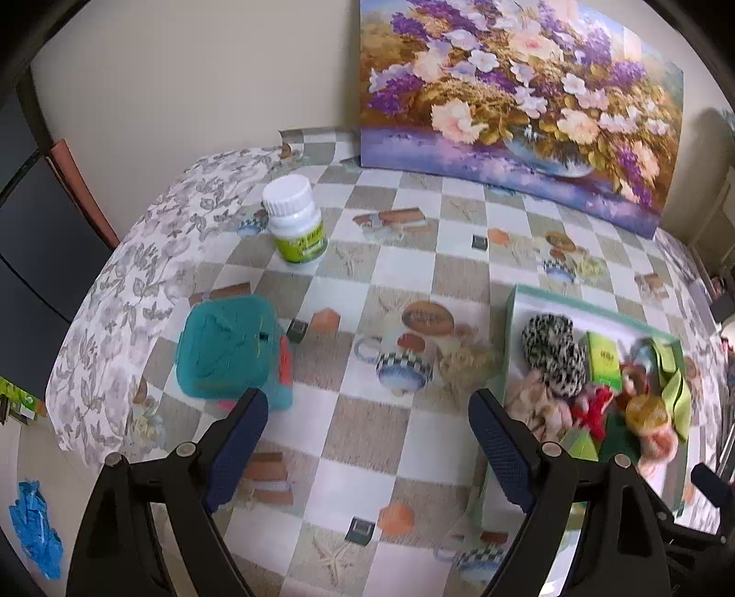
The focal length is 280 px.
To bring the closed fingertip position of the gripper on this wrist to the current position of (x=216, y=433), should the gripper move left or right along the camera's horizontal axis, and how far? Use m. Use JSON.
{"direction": "left", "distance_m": 0.048}

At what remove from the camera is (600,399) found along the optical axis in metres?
0.174

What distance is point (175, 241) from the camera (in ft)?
1.260

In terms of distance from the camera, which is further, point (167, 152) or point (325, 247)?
point (167, 152)

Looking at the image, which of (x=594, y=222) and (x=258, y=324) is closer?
(x=258, y=324)

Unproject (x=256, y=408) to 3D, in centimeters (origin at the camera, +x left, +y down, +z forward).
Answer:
(4.2, 3.6, 9.9)

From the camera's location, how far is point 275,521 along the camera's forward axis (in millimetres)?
187

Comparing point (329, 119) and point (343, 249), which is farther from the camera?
point (329, 119)

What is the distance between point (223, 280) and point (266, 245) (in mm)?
74

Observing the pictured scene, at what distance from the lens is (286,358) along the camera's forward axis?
232mm

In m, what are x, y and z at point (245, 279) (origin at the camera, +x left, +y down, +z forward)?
(0.149, -0.044, 0.324)

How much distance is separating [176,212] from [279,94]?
0.316m

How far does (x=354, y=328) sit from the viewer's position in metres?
0.279

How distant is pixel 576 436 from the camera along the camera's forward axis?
0.159 meters

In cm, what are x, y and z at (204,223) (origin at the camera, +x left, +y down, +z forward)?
(27.0, -15.3, 39.6)

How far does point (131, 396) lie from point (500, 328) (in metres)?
0.440

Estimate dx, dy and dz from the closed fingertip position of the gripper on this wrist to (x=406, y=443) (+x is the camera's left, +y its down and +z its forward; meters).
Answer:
(-0.034, 0.073, 0.089)

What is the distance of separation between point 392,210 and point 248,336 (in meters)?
0.267

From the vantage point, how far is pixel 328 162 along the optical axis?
0.452 metres

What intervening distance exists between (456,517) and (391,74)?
544 mm

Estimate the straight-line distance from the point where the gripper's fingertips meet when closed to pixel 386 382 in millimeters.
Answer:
123

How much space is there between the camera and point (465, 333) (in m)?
0.267

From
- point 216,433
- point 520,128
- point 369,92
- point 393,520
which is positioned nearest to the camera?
point 216,433

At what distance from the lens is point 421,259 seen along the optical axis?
1.041 ft

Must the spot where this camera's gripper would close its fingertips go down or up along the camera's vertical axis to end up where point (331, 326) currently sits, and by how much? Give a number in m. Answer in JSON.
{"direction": "up", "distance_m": 0.023}

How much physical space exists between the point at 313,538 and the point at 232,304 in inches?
8.06

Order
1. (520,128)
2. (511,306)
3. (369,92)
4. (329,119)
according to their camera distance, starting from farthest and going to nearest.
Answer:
(329,119) → (369,92) → (520,128) → (511,306)
